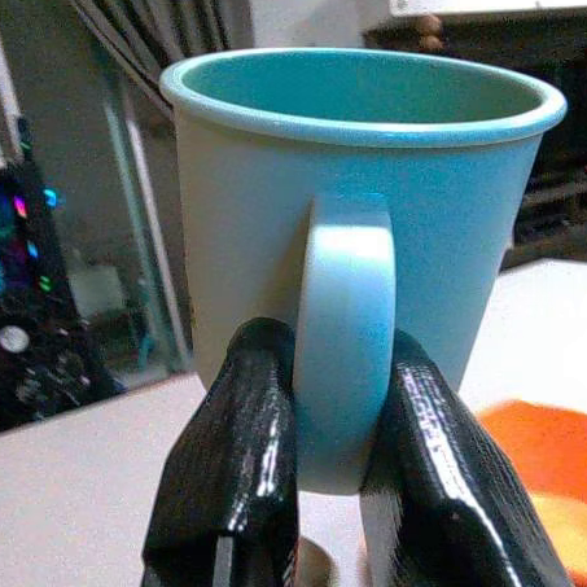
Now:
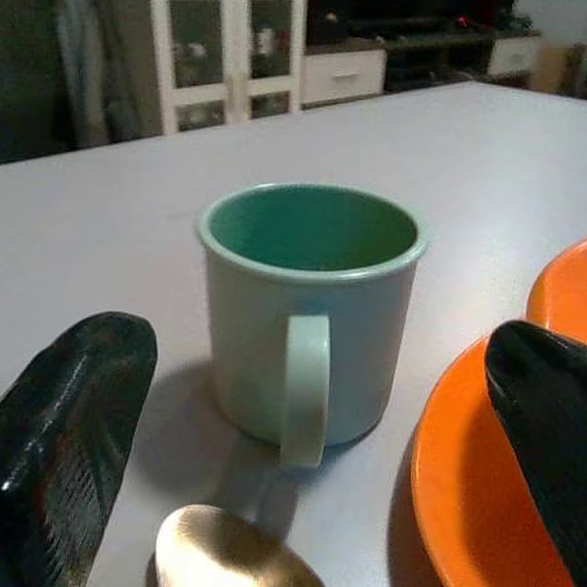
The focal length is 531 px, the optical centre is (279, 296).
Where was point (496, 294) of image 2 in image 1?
hidden
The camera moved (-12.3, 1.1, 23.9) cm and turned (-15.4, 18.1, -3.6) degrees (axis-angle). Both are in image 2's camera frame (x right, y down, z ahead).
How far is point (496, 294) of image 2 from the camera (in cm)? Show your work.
Match in image 1: hidden, so can't triangulate
Estimated depth ≈ 27.7 cm
